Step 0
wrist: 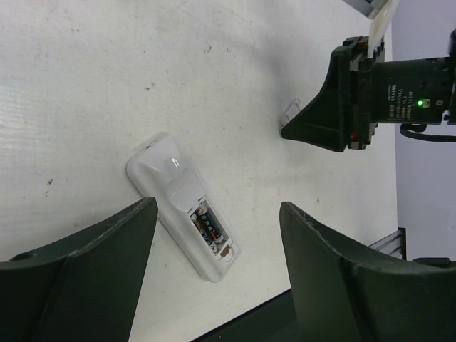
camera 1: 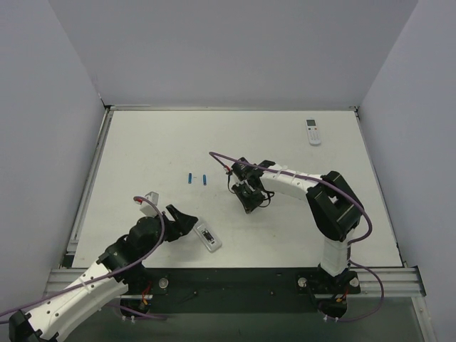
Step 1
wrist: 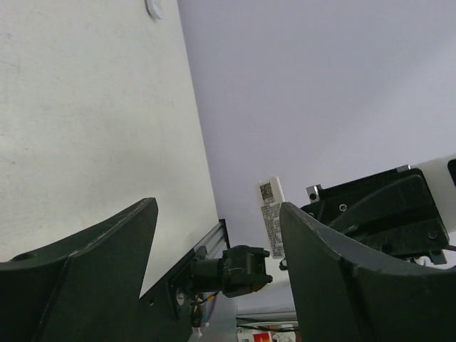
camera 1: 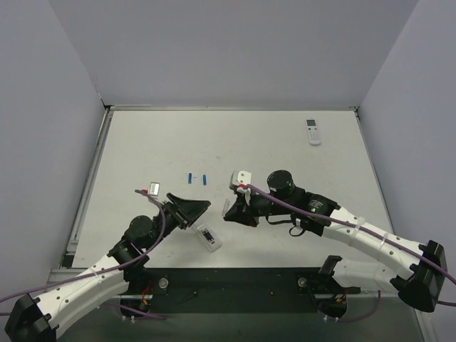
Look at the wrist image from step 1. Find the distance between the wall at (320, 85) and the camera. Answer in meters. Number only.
0.764
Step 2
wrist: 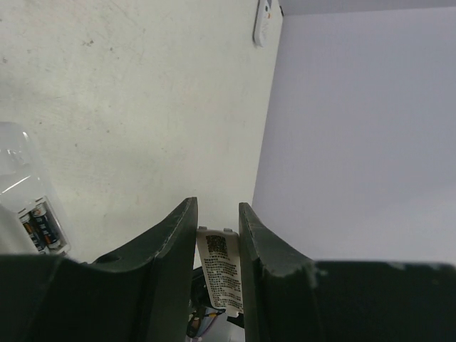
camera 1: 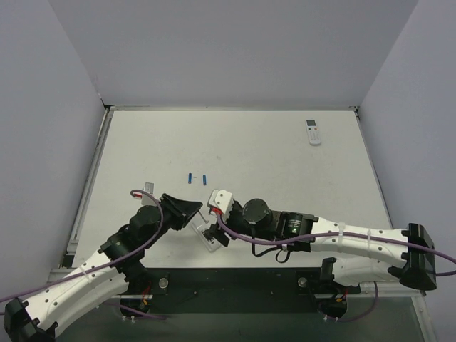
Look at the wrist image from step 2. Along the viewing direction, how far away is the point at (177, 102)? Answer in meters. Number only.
0.391
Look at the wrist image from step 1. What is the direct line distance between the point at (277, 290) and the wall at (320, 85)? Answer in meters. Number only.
0.599
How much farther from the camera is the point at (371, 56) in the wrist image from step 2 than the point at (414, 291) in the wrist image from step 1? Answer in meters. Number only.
0.732
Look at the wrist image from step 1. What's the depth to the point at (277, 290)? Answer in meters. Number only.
0.822
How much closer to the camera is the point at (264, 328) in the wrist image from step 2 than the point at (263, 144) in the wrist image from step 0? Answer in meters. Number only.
0.262
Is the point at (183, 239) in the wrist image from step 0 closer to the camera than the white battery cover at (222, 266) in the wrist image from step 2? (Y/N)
N
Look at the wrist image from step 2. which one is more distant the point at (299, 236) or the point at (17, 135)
point at (299, 236)
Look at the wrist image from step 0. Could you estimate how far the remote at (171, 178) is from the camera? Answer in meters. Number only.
0.207
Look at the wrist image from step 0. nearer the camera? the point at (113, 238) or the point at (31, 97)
point at (113, 238)
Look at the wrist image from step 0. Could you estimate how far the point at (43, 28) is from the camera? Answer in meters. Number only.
0.169
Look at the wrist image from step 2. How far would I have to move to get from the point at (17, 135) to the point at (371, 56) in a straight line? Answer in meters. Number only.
0.857
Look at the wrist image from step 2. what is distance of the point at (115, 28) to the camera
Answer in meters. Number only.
0.271
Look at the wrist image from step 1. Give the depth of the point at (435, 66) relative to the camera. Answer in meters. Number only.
0.702
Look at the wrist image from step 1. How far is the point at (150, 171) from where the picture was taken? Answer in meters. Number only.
0.474
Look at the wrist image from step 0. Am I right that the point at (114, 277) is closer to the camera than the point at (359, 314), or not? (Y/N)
N
